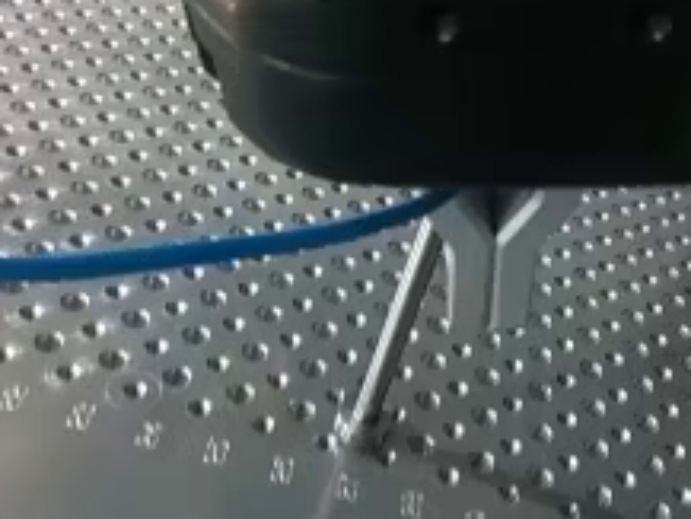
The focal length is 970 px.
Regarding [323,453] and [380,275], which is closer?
[323,453]

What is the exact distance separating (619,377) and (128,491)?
18.3cm

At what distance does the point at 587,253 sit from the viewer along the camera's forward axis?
415mm

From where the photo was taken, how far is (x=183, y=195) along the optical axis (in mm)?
379

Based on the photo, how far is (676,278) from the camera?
0.42 meters

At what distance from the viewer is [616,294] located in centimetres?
39.6

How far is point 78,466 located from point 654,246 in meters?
0.27

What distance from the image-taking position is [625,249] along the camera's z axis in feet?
1.40

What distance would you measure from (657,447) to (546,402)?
42 millimetres

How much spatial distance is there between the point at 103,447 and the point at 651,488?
175mm

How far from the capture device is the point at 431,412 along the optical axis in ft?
1.05

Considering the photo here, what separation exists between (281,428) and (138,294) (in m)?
0.07

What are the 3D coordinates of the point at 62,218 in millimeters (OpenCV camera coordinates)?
(-101, -15, 356)

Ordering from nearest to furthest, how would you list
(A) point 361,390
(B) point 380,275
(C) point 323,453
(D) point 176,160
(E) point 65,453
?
(E) point 65,453 → (C) point 323,453 → (A) point 361,390 → (B) point 380,275 → (D) point 176,160

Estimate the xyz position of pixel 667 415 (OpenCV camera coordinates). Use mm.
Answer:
(117, 57, 346)

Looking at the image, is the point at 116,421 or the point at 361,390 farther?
the point at 361,390

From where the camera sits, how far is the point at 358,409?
29.8 cm

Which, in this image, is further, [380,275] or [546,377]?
[380,275]

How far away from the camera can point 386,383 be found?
11.45 inches

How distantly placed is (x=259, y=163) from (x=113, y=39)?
4.24 inches

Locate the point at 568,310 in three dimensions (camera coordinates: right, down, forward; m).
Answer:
(0.089, 0.020, 0.382)

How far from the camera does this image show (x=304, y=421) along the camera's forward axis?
30.4 centimetres

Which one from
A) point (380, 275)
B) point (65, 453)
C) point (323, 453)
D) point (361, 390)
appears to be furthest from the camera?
point (380, 275)
